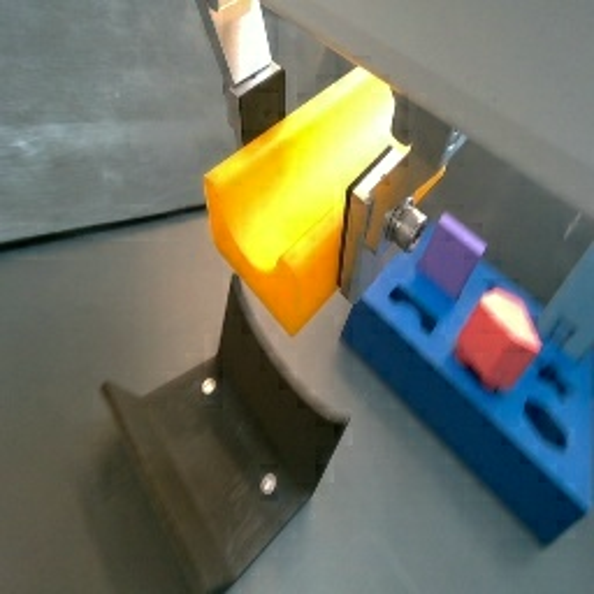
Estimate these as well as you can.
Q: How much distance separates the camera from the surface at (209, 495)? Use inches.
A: around 9.6 inches
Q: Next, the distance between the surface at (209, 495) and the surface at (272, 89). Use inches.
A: around 7.8 inches
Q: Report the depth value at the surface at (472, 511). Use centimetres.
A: around 31.0 centimetres
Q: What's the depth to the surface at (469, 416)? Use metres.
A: around 0.322 metres
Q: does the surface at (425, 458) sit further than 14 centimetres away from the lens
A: yes
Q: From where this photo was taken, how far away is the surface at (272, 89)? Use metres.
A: around 0.139 metres
